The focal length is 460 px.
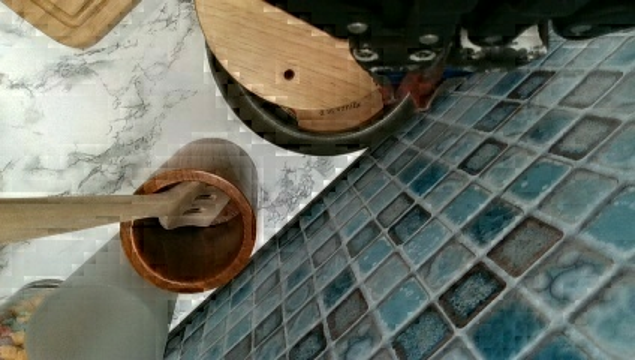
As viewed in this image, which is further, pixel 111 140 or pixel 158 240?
pixel 111 140

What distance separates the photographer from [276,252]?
0.473 meters

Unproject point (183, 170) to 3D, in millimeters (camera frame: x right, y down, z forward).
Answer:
(-94, -3, 309)

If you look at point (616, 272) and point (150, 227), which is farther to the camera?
point (150, 227)

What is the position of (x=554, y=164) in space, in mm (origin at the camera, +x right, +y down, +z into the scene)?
(127, -6, 256)

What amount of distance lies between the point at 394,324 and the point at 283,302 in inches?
5.68

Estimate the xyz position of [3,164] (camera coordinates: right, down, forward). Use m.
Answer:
(-0.297, -0.010, 0.428)

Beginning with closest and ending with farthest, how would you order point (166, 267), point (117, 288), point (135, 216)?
point (135, 216) < point (117, 288) < point (166, 267)

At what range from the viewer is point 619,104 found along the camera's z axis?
254 millimetres

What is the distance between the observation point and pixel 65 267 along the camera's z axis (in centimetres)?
46.1

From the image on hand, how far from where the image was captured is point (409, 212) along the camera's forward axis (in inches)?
13.13

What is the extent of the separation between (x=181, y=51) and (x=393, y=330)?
31.3 centimetres

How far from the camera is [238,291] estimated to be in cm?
46.7

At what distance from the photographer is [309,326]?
0.318m

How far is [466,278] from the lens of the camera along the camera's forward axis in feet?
0.782

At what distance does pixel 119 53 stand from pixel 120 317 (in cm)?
23.8

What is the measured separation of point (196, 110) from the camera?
0.440m

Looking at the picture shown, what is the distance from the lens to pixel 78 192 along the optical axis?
44.4 cm

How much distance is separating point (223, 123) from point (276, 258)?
0.467 ft

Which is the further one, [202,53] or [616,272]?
[202,53]

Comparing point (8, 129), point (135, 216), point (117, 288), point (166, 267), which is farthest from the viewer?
point (8, 129)

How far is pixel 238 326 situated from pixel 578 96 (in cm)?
31.6

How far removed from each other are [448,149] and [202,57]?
237 mm
